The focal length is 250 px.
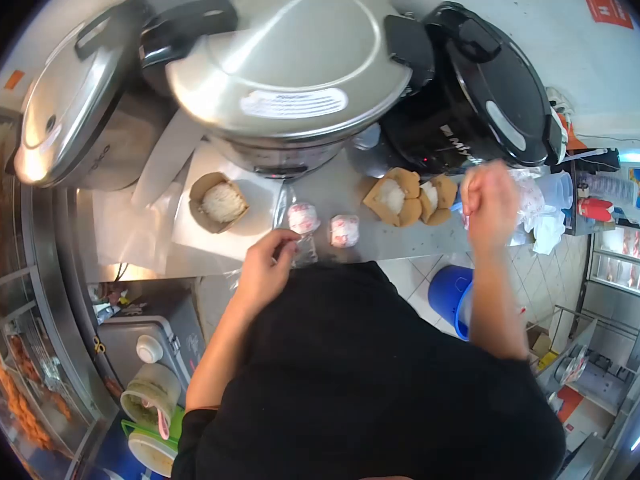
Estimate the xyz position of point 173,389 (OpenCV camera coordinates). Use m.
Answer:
(-0.463, 0.450, 0.554)

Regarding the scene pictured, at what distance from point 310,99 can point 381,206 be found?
16.55 inches

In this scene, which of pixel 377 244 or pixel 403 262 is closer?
pixel 377 244

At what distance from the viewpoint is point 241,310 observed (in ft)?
1.19

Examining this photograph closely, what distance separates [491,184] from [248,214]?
534 mm

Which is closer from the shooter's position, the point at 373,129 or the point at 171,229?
the point at 171,229

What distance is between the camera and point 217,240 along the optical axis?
59.5 centimetres

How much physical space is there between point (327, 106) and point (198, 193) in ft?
1.22

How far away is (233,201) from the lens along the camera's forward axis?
0.56 meters

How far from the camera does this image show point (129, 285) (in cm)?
124.2

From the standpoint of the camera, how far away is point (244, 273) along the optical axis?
387 mm

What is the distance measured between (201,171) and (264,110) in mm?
406

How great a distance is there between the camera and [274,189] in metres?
0.61

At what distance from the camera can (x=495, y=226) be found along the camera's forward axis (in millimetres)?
225

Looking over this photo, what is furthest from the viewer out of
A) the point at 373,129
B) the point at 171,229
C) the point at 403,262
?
the point at 403,262

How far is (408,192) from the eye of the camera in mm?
623

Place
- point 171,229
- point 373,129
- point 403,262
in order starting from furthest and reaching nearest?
1. point 403,262
2. point 373,129
3. point 171,229

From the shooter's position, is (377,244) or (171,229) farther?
(377,244)

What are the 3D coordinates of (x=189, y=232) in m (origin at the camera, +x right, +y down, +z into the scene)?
(-0.344, -0.023, 0.583)

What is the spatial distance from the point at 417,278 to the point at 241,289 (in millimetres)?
1500

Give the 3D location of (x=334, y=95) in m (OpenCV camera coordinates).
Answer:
(0.016, -0.177, 0.265)

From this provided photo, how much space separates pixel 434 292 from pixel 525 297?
4.744 feet

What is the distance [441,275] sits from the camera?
1.70 metres
